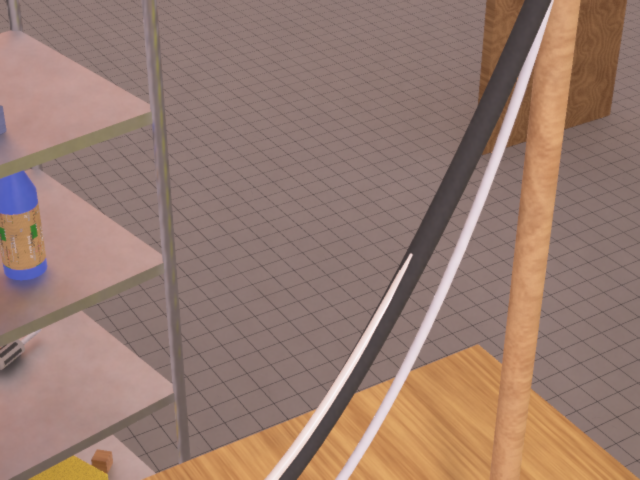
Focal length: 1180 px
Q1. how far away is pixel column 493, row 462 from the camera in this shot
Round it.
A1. About 2 ft

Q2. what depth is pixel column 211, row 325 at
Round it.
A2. About 8 ft

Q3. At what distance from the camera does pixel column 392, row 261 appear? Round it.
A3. About 9 ft

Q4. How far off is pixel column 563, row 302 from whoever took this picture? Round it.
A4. About 8 ft

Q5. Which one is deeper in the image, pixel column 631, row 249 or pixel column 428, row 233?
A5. Pixel column 631, row 249

